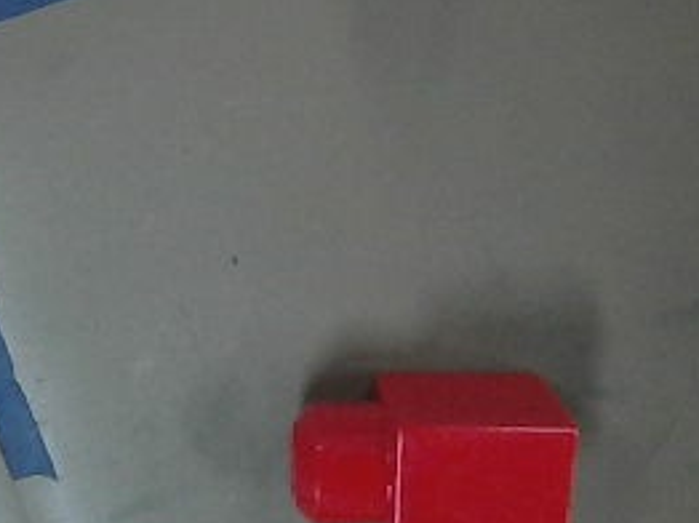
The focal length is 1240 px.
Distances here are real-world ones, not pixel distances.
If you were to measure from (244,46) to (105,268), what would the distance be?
56mm

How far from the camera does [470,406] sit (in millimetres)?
265

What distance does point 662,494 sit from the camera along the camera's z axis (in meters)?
0.30

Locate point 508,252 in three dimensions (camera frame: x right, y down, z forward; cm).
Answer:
(3.4, -0.2, 27.7)

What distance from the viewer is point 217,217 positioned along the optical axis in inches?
10.50

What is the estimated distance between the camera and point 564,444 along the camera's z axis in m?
0.26

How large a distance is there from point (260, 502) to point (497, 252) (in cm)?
8.0

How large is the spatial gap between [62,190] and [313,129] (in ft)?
0.18

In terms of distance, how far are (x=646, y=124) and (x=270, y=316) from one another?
3.55 inches

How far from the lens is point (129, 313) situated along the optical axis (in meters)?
0.27

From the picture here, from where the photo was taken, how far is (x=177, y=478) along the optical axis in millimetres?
283

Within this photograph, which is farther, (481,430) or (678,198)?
(678,198)

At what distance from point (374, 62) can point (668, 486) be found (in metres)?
0.12

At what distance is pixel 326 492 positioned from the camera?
0.26 metres

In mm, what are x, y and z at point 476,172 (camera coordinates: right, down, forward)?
(27, -19, 271)

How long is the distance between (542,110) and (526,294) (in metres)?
0.04

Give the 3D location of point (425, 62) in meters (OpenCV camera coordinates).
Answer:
(0.016, -0.041, 0.262)

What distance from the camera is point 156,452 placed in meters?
0.28

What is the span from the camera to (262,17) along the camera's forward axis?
0.26m

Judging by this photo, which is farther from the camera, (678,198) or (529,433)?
(678,198)
